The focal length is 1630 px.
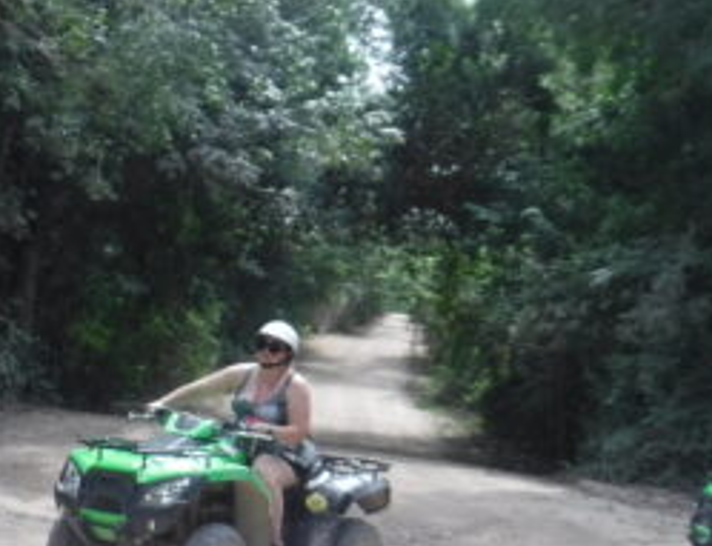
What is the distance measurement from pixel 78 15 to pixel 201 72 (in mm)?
2298

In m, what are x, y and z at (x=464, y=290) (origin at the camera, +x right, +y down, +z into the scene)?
(1.99, 0.31, 30.16)

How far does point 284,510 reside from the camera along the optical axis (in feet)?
29.8

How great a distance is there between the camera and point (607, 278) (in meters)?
20.5

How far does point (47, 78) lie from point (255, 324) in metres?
12.8

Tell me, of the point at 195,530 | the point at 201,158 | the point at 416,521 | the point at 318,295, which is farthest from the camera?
the point at 318,295

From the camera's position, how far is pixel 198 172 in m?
22.5

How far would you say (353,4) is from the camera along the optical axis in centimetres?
2459

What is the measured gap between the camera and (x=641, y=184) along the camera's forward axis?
69.7 feet

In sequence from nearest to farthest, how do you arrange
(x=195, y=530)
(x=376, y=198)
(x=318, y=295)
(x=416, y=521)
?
(x=195, y=530)
(x=416, y=521)
(x=376, y=198)
(x=318, y=295)

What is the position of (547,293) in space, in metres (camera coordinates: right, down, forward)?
(2.61, 0.27, 22.51)

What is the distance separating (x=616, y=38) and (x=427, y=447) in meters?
9.85

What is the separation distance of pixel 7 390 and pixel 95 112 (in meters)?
5.37

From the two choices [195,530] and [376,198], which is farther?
[376,198]

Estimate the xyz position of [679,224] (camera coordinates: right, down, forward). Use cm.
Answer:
(402, -61, 2066)

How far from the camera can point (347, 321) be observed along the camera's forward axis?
64.2 meters

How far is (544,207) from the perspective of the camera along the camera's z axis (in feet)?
77.4

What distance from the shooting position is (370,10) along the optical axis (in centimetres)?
2683

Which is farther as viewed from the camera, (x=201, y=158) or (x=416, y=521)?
(x=201, y=158)

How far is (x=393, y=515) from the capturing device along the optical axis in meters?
14.2

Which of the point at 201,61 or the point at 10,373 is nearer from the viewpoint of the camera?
the point at 201,61

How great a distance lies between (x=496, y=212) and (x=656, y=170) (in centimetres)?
399

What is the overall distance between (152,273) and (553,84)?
6.79 m
